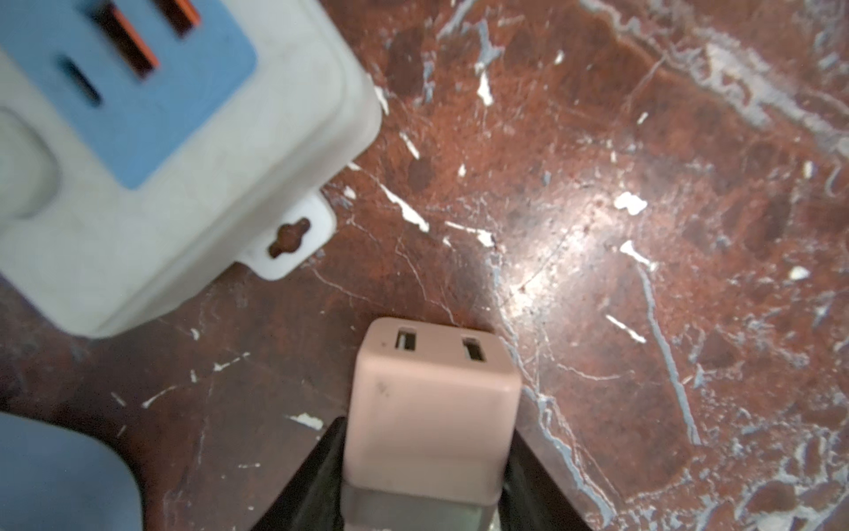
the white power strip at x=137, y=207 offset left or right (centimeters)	left: 5
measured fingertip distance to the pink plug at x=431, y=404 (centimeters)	3
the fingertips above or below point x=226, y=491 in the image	above
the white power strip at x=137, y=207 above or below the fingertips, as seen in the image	above
